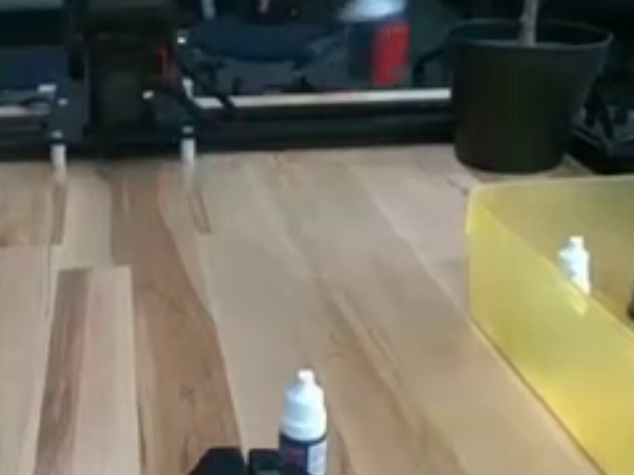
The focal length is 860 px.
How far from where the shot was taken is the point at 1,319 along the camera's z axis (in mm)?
453

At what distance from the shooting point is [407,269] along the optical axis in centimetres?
53.6

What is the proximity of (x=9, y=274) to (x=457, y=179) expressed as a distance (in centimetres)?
34.8

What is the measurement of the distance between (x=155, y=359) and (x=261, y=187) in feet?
0.861

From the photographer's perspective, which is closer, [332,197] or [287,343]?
[287,343]

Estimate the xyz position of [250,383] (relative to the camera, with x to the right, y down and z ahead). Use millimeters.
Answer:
(-32, 69, 408)

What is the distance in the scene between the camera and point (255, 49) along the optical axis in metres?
2.784

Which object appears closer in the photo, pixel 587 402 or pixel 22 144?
pixel 587 402

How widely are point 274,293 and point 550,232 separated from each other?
5.91 inches

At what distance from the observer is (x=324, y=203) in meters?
0.633

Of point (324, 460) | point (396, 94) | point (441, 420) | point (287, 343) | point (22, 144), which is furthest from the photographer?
point (396, 94)

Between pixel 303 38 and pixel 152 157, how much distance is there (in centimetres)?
219.2

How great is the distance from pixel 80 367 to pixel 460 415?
0.180 metres

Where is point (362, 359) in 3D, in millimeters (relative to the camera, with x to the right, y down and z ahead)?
(21, 61, 436)

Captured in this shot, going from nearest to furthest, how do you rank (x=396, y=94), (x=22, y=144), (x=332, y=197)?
(x=332, y=197), (x=22, y=144), (x=396, y=94)

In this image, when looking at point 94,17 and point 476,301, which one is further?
point 94,17

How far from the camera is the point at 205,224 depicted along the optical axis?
59.2 centimetres

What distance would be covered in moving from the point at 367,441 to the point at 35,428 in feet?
0.475

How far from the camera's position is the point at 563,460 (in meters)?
0.371

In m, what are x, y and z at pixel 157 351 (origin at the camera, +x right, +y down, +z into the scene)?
(-0.081, 0.058, 0.429)

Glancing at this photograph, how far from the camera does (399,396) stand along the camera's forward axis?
0.407 metres

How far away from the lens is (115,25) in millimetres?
663

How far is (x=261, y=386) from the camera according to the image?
1.333 feet
